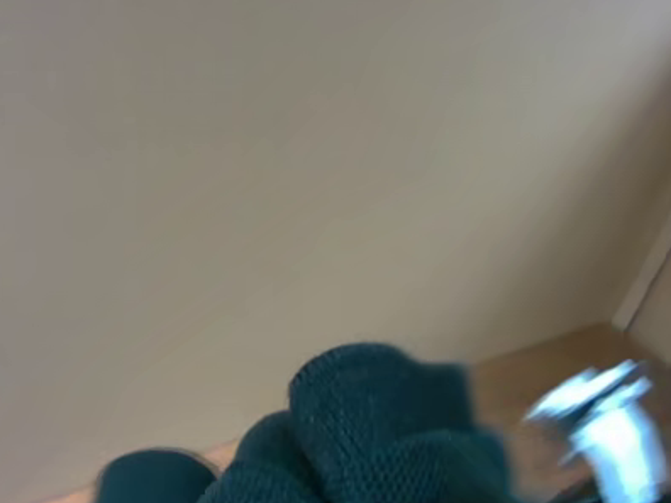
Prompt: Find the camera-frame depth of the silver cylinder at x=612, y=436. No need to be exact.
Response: 32 centimetres

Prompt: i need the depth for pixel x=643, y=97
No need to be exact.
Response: 72 centimetres

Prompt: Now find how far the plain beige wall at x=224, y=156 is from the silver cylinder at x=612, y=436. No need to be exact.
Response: 38 centimetres

